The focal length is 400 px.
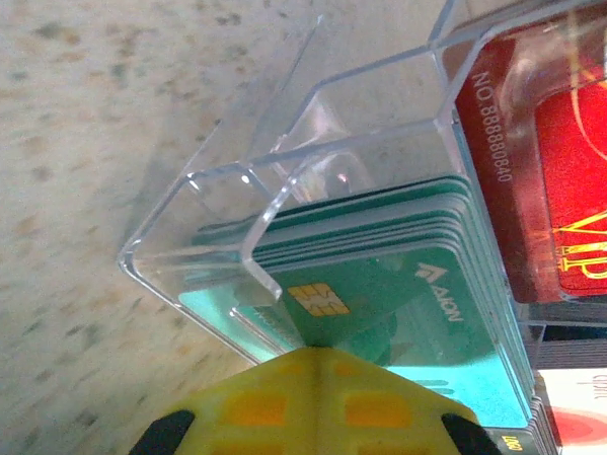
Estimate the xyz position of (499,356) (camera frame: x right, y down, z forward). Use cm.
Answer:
(4.2, 2.7, 8.3)

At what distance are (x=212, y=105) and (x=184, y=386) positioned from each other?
6.2cm

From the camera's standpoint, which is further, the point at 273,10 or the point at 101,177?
the point at 273,10

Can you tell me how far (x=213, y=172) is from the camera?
0.088 meters

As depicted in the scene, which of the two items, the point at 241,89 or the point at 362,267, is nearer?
the point at 362,267

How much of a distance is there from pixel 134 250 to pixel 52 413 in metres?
0.030

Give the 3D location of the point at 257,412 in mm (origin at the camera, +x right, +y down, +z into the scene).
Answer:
(-8, 33, 70)

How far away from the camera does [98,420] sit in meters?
0.072

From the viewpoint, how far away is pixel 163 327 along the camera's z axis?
0.081 metres

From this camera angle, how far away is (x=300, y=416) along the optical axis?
0.208 ft

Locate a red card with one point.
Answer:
(585, 215)

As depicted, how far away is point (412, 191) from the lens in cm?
6.8

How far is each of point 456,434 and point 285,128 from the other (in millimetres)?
81

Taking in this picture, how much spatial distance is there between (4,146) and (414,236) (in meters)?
0.065

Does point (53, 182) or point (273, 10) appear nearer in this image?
point (53, 182)

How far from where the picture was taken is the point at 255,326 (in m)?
0.087

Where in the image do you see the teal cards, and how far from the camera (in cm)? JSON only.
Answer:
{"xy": [392, 297], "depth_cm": 7.3}

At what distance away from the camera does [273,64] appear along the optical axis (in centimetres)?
10.1

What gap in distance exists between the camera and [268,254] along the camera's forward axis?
7.5 cm
